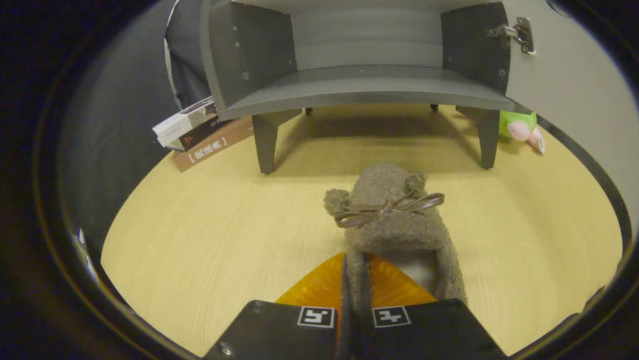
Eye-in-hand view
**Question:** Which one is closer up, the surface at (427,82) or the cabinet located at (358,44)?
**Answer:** The surface at (427,82)

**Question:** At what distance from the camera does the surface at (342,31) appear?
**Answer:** ~324 millimetres

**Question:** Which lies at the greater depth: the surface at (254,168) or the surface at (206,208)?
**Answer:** The surface at (254,168)

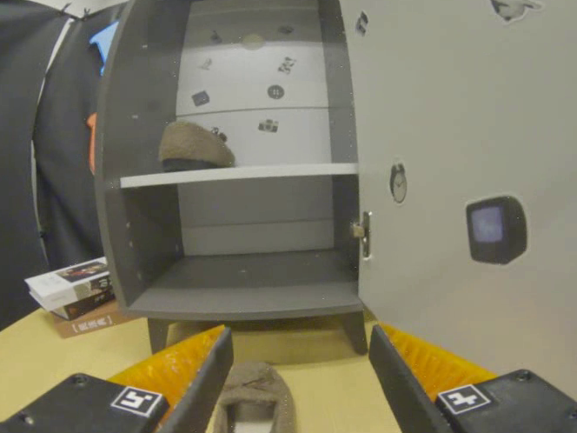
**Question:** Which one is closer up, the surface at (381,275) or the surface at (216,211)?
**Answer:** The surface at (381,275)

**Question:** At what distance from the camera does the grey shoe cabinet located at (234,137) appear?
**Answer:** ~586 millimetres

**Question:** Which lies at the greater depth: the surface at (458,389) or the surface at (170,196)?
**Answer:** The surface at (170,196)

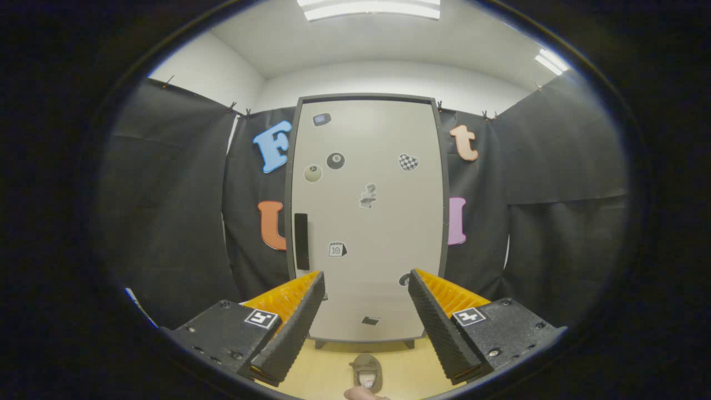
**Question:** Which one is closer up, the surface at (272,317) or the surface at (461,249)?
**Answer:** The surface at (272,317)

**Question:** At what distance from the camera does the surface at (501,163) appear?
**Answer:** ~823 millimetres

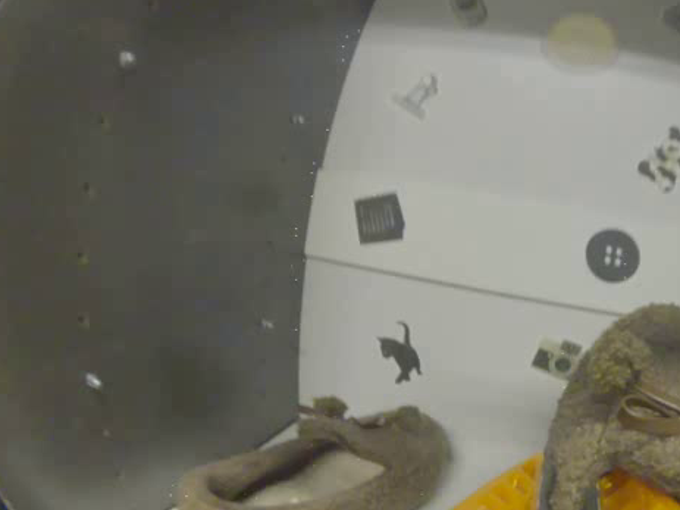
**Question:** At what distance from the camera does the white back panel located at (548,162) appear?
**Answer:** ~284 millimetres

